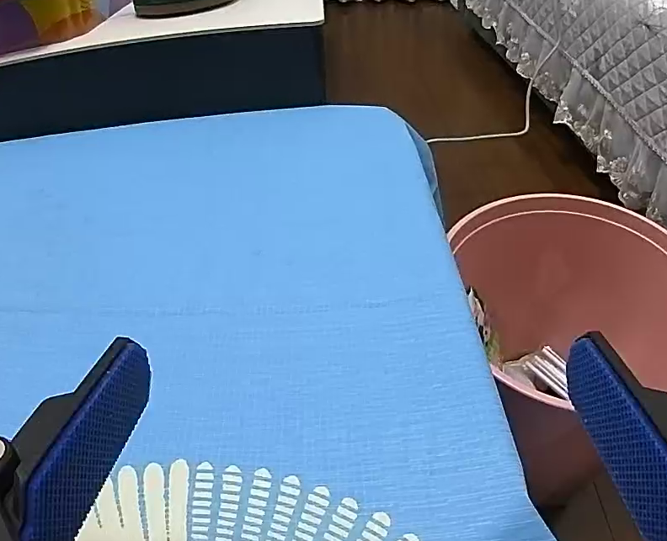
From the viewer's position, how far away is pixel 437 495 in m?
0.23

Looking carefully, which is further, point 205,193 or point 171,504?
point 205,193

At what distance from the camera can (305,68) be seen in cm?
52.6

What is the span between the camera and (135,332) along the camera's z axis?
0.32 m

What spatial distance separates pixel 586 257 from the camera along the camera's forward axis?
1.564 ft

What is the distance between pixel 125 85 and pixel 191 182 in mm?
182

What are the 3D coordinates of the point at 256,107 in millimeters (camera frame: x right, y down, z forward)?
(-87, -180, 550)

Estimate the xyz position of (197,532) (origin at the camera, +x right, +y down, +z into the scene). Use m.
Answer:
(-0.065, 0.127, 0.220)

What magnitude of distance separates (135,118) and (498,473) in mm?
520

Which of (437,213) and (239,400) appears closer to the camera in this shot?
(239,400)

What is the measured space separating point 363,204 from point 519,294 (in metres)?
0.22

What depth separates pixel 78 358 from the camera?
0.987ft

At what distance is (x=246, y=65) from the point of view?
20.39 inches

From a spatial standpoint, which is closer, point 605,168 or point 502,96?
point 605,168

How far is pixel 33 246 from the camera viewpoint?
1.265 feet

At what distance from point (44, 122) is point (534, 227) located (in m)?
0.57

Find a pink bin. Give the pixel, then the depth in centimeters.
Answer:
[626, 272], 45.2 centimeters

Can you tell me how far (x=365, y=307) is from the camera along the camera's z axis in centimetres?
32.8
